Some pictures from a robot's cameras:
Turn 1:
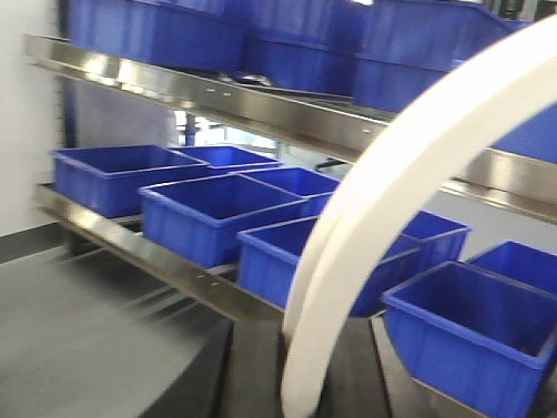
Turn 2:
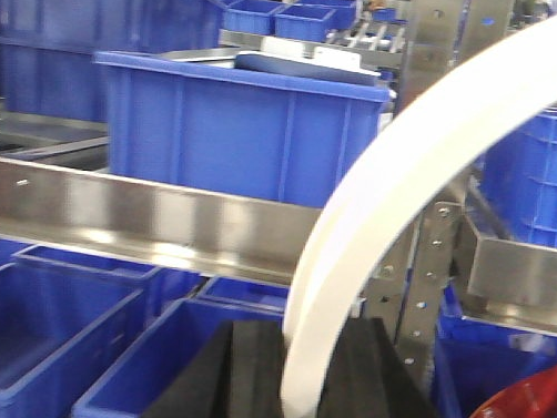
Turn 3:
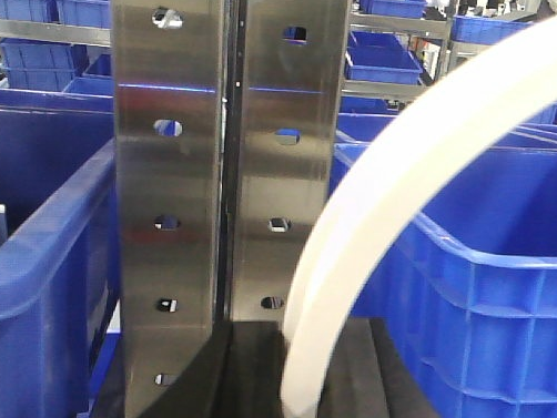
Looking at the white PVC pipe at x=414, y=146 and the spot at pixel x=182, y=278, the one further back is the spot at pixel x=182, y=278.
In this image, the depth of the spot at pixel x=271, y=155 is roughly 256 millimeters.
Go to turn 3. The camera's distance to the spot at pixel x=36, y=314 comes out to 234 millimeters.
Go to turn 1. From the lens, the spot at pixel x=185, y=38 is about 1363 millimeters away.
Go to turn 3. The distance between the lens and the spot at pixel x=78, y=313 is 318 millimeters.
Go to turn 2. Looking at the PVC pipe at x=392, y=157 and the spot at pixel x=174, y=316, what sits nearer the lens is the PVC pipe at x=392, y=157.
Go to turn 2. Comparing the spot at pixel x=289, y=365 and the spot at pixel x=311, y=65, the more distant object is the spot at pixel x=311, y=65.
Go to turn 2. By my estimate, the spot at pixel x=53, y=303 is 1265 millimeters from the camera.
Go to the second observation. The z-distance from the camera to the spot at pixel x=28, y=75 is 1070 millimeters.
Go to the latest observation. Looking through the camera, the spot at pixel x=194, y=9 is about 235 millimeters away.
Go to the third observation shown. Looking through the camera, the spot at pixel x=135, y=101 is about 242 millimeters away.
